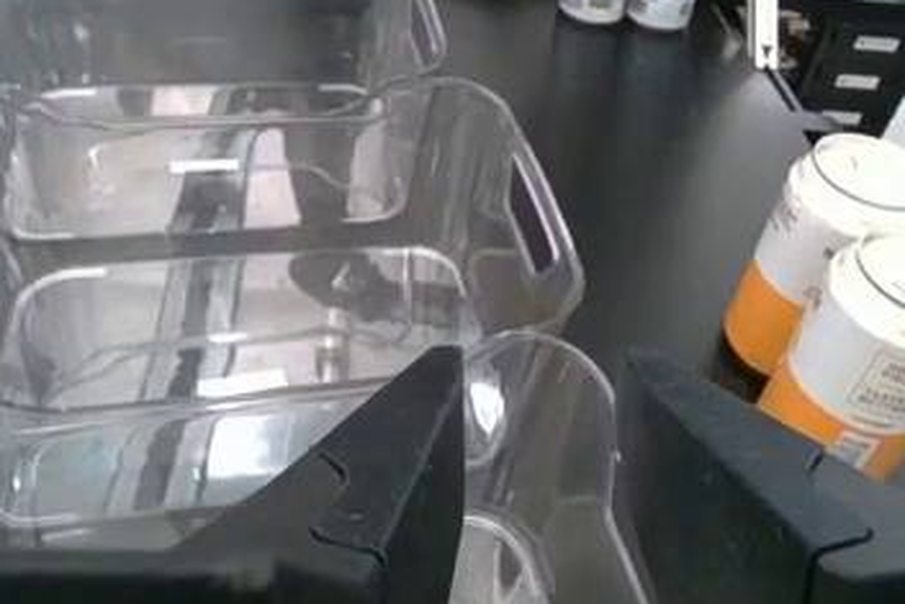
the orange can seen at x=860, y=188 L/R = Right
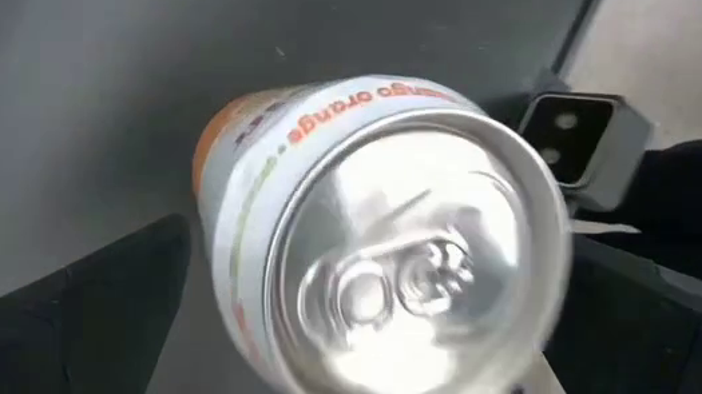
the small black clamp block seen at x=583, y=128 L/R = Right
